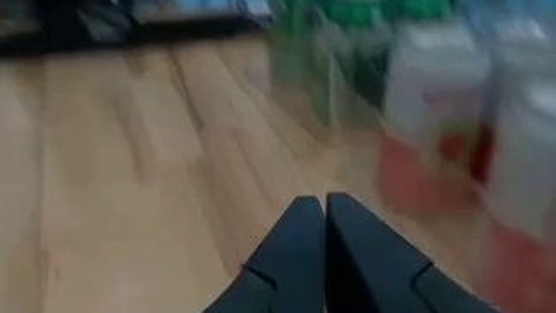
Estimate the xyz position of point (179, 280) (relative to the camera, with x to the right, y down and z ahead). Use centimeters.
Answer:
(-6.0, 7.4, 34.6)

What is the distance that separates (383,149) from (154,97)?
0.929 feet

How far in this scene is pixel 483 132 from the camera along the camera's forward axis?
0.370 m

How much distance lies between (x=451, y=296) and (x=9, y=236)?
0.373 meters

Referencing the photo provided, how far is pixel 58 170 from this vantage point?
1.498 ft

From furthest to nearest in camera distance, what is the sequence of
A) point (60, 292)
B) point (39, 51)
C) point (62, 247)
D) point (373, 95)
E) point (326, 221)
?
point (39, 51) > point (373, 95) > point (62, 247) > point (60, 292) > point (326, 221)

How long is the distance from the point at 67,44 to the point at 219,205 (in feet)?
1.349

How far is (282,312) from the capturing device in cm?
6.4

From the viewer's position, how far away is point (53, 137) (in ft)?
1.658

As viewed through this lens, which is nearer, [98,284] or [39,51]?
[98,284]

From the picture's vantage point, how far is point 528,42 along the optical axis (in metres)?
0.370

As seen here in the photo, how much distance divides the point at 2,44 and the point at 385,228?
711mm

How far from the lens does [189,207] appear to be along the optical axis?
415 mm

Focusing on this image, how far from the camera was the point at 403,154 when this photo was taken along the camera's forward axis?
1.259 feet

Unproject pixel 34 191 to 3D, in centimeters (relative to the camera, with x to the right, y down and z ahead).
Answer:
(-18.6, 2.6, 42.7)

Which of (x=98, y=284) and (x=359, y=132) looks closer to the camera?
(x=98, y=284)

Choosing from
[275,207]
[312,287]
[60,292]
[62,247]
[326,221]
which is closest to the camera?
[312,287]

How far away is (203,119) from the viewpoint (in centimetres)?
54.4

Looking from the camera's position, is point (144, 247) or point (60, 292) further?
point (144, 247)

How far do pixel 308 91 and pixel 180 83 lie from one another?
14.9 centimetres

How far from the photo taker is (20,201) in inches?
16.35

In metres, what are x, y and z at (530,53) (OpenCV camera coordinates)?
(0.158, -0.065, 0.357)

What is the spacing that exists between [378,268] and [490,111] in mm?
318
